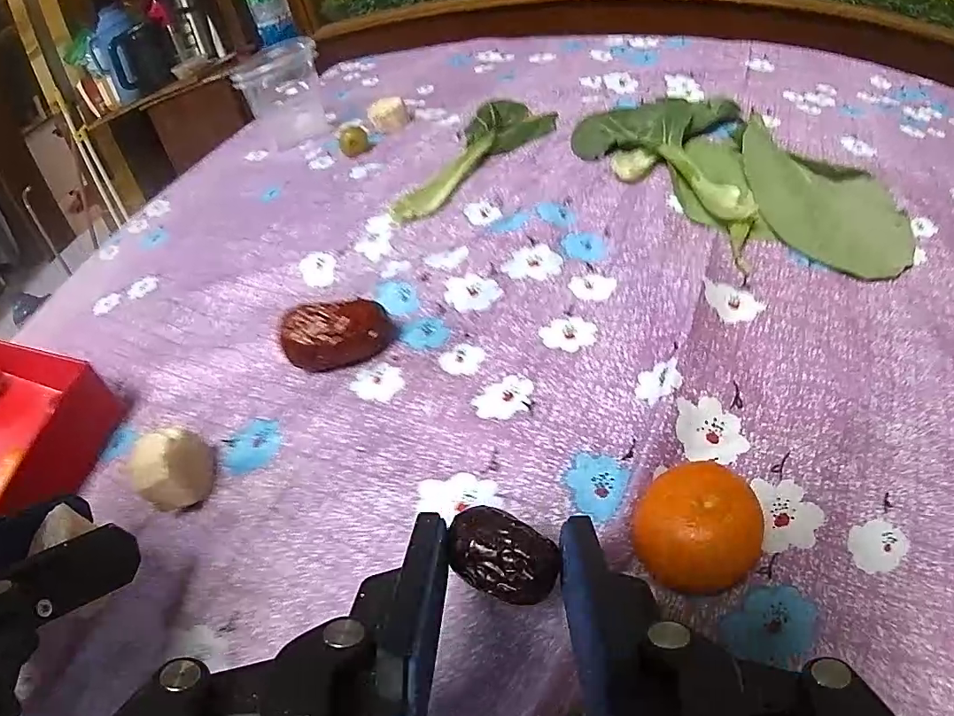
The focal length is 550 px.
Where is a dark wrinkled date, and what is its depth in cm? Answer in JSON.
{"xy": [503, 556], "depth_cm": 11.7}
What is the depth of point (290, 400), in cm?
20.3
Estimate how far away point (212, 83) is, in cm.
114.7
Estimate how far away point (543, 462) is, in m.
0.16
